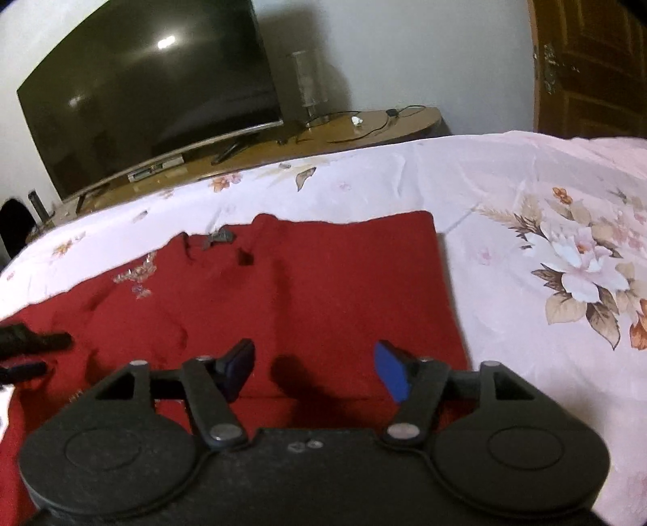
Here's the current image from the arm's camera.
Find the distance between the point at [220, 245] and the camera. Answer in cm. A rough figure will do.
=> Approx. 32 centimetres
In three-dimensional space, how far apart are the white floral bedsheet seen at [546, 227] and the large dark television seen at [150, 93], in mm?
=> Approx. 1124 millimetres
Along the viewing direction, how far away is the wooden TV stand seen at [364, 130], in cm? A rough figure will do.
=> Approx. 82 centimetres
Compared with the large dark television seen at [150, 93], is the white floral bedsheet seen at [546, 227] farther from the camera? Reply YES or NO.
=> NO
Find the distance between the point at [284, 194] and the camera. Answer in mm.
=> Approx. 394 millimetres
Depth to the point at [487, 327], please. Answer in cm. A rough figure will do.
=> Approx. 19 centimetres
